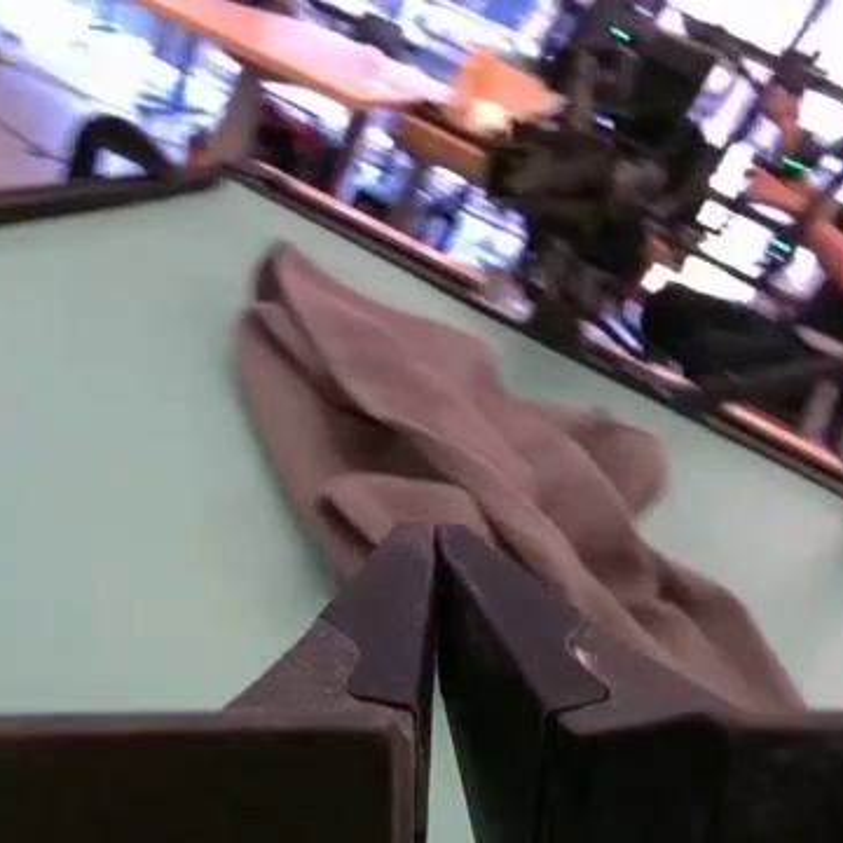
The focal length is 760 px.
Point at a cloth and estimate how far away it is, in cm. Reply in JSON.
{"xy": [403, 441], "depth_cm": 37.0}
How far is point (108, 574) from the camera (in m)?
0.297
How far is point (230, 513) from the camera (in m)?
0.357
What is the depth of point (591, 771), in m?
0.051
